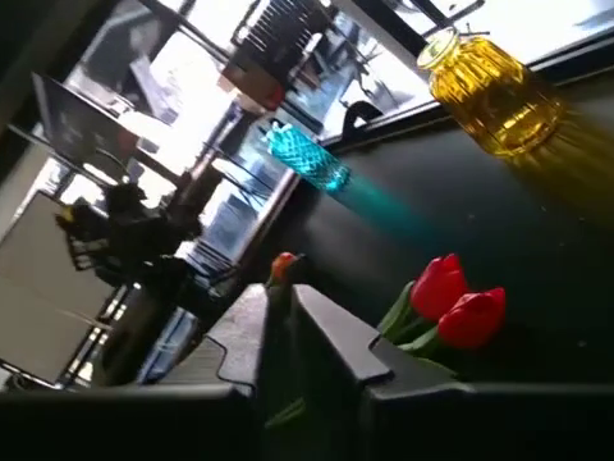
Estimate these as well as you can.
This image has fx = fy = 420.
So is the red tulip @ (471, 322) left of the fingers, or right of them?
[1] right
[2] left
1
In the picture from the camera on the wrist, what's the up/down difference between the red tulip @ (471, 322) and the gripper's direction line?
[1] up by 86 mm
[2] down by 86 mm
2
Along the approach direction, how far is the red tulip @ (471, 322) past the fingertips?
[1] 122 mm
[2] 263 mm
1
